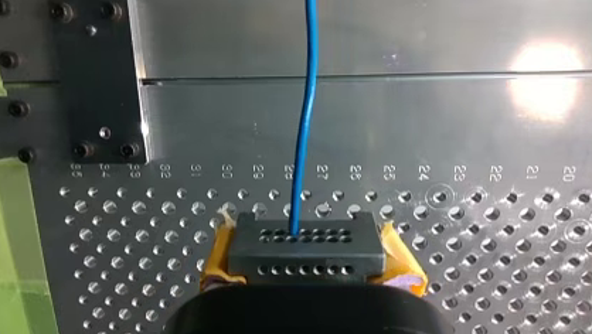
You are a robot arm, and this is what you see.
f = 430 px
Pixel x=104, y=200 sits 281 mm from the camera.
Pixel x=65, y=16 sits 249 mm from the camera.
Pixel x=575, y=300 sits 259 mm from the camera.
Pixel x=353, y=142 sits 253 mm from the camera.
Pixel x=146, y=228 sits 282 mm from the camera.
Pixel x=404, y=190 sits 256 mm from the camera.
